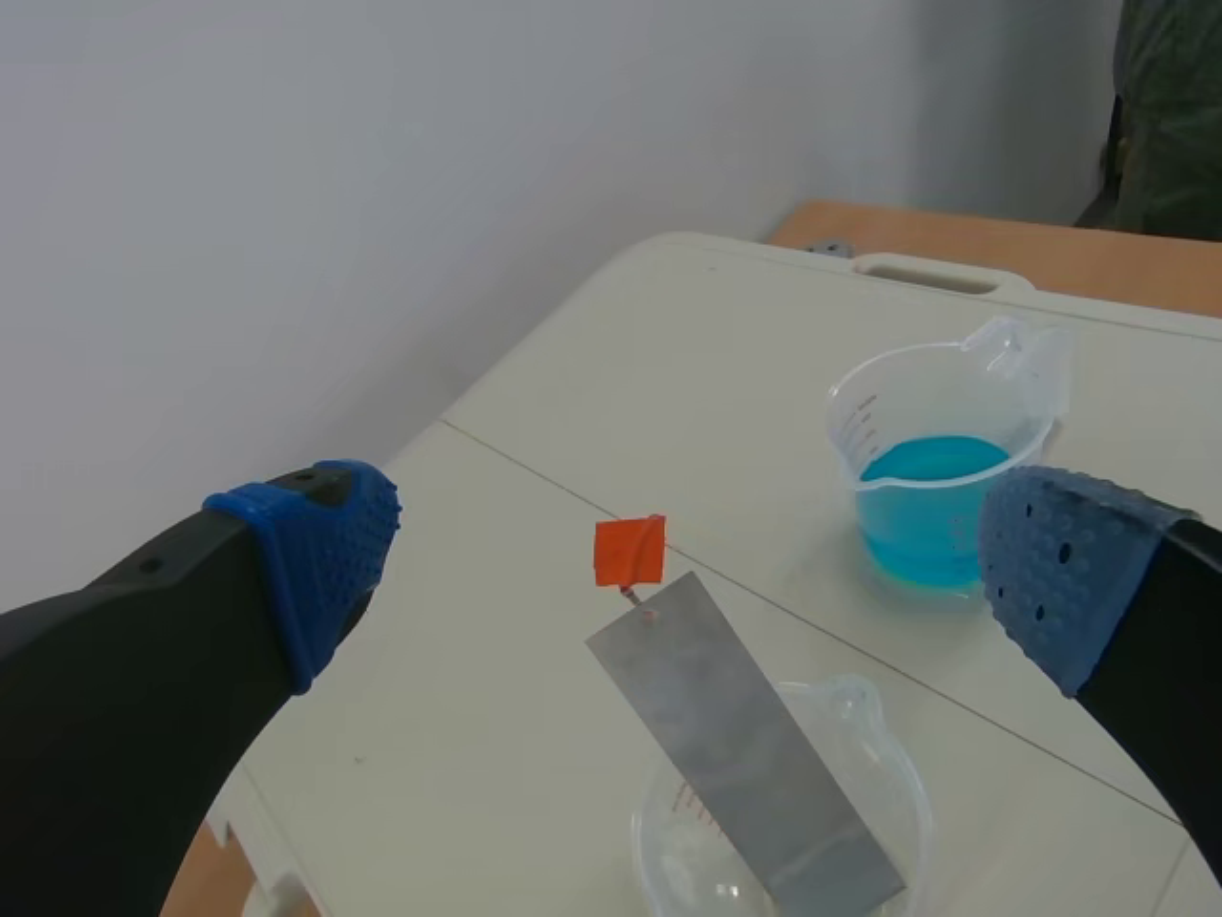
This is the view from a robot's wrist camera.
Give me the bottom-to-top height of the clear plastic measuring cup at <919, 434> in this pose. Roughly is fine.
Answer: Roughly 0.08 m
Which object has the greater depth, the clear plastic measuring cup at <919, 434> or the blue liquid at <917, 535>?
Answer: The clear plastic measuring cup
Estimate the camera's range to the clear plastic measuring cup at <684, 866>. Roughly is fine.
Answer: Roughly 0.26 m
